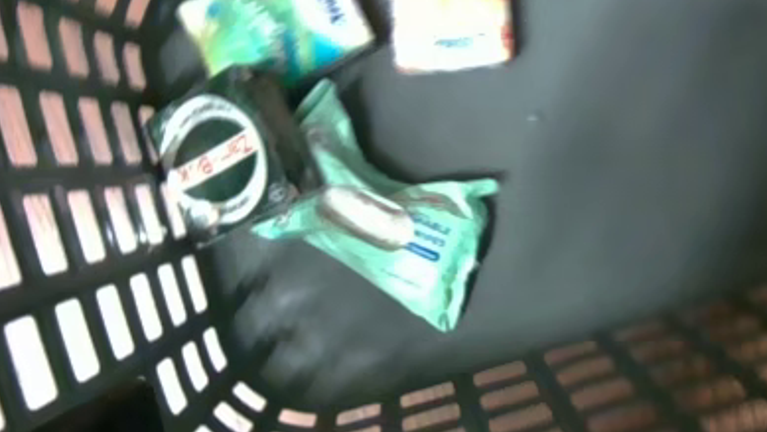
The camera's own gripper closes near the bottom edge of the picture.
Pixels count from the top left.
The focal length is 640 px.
Could you tell me the side and height adjustment to line the gripper up with the teal packet @ (275,22)? left: 0.085 meters / up: 0.013 meters
What's the camera depth reading for the teal packet @ (275,22)? 0.291 meters
